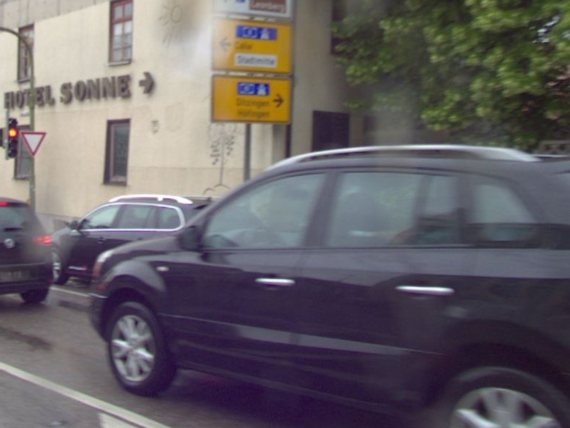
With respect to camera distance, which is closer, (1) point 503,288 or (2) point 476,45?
(1) point 503,288

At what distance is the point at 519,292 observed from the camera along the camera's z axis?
3.53 meters

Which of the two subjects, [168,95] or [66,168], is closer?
[168,95]

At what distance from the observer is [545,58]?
10.9 m

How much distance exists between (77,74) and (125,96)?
2373 mm

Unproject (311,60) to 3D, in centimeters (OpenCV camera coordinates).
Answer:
(46, -286, 1435)

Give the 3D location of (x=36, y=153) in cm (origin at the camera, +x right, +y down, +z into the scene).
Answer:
(-708, -169, 1997)

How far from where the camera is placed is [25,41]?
71.5ft

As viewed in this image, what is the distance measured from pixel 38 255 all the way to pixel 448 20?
841 centimetres

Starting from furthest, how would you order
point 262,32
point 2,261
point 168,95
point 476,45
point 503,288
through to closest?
point 168,95
point 262,32
point 476,45
point 2,261
point 503,288

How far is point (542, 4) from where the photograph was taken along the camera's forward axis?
11343mm

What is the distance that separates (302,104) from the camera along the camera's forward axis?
16.6 meters

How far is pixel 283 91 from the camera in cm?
1434

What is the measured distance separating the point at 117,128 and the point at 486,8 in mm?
10168

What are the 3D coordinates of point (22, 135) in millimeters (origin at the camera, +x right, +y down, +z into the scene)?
(-7392, -2161, 19685)

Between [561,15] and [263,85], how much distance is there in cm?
494

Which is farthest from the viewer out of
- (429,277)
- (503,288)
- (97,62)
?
(97,62)

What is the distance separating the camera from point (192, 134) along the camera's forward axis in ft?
53.3

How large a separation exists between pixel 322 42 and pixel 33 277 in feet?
29.8

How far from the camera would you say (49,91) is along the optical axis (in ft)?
66.5

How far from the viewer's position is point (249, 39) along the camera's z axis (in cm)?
1383

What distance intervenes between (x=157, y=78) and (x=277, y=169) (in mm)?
13191

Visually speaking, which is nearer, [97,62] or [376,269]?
[376,269]
